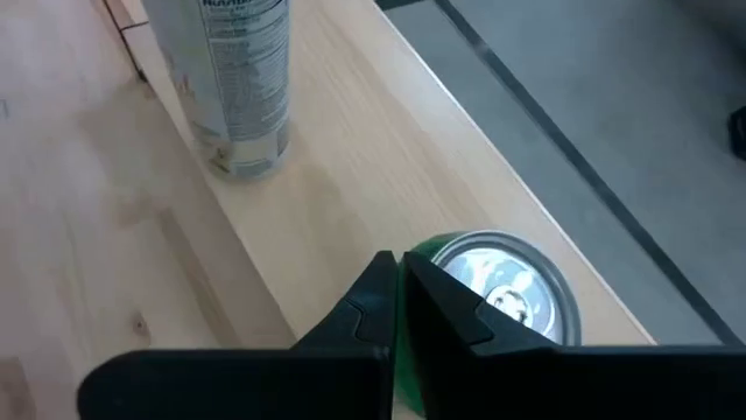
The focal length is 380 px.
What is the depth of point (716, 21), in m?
2.04
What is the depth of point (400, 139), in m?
0.28
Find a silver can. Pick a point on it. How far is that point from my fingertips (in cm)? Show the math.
Where the fingertips would meet: at (409, 273), depth ≈ 10.9 cm
Silver can: at (491, 260), depth ≈ 11.8 cm
Forward = object depth - fingertip depth = 11.8 - 10.9 = 0.9 cm
Right of the fingertips ≈ 2.7 cm
Down from the fingertips ≈ -0.2 cm
Distance = √(forward² + right² + down²) = √(0.9² + 2.7² + (-0.2)²) = 2.9 cm
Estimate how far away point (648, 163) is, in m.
1.53
